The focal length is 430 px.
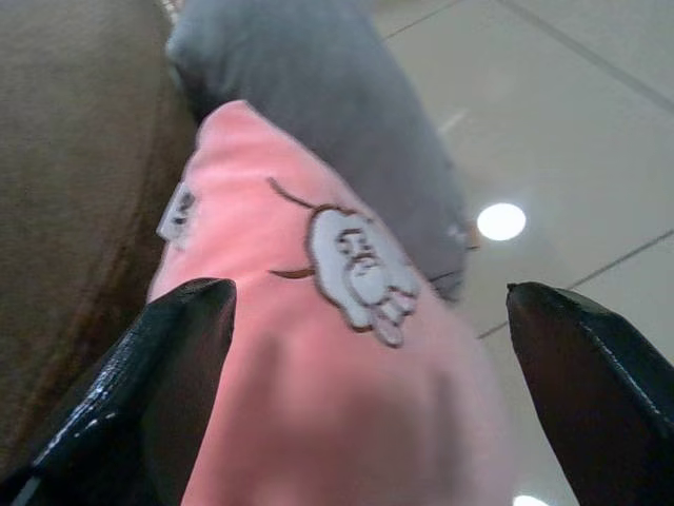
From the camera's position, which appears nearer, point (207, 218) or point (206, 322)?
point (206, 322)

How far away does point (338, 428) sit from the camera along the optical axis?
5.78 inches

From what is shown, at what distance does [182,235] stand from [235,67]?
0.359 feet

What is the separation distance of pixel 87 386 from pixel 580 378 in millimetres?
81

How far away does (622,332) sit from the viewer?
0.243ft

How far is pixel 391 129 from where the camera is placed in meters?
0.308

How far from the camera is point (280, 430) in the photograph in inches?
5.31

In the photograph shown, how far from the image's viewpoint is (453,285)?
0.435 m

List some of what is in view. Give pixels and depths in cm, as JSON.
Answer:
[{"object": "pink pillow", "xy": [315, 358], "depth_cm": 15.5}]

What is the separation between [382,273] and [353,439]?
0.267 ft

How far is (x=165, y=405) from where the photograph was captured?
0.224 ft

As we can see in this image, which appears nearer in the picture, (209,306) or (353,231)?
(209,306)

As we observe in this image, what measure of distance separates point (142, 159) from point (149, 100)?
3.7 cm

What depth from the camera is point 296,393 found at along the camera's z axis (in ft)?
0.469

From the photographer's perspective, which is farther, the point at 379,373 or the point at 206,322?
the point at 379,373

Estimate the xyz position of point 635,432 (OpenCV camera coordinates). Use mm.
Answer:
(43, 26, 63)

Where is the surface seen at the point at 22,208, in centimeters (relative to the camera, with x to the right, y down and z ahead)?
(-13.6, -1.9, 18.2)

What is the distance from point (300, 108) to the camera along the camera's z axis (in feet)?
0.858
